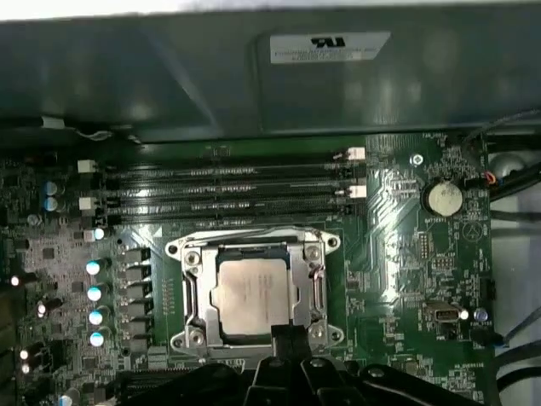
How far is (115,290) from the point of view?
199 millimetres

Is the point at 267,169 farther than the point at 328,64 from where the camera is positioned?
Yes

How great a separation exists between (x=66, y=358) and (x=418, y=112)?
0.239 meters

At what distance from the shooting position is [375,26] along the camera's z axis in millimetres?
81

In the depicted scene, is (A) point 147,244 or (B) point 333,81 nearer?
(B) point 333,81

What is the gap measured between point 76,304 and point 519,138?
29.4 cm

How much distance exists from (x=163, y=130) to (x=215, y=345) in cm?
12.4

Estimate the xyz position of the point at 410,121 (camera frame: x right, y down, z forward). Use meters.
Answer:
(0.073, -0.042, 0.176)

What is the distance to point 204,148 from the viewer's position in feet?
0.652

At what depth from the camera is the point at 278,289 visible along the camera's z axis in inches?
7.55

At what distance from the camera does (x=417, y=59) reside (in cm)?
10.1

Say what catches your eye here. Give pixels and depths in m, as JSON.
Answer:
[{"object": "cpu", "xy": [254, 295], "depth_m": 0.191}]

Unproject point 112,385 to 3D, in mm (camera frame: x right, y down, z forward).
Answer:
(-88, 102, 185)

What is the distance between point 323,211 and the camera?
198 millimetres

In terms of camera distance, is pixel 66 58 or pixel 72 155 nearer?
pixel 66 58

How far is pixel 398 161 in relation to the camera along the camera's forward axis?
0.200 meters

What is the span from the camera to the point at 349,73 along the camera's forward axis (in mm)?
111

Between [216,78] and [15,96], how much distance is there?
7.7cm
